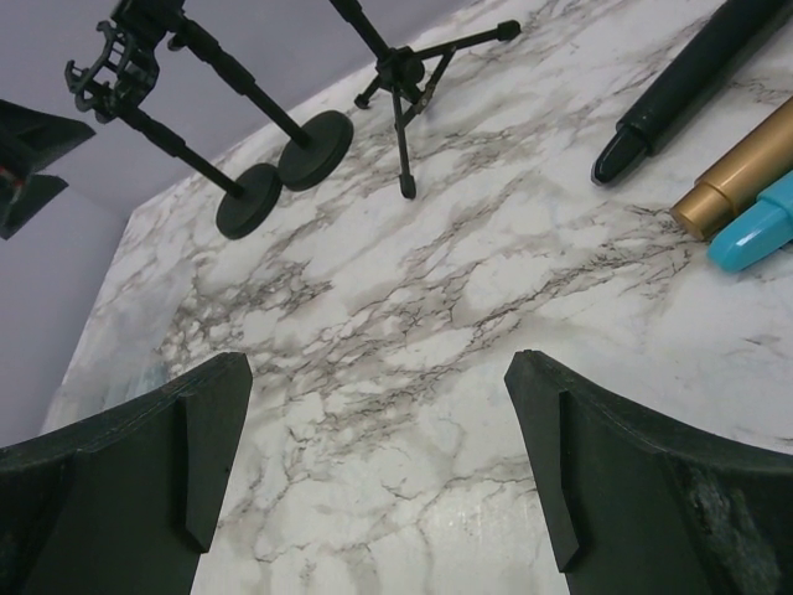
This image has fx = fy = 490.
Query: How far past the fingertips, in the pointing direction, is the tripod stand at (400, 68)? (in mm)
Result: Looks like 362 mm.
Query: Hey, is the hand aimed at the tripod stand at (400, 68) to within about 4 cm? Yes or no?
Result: No
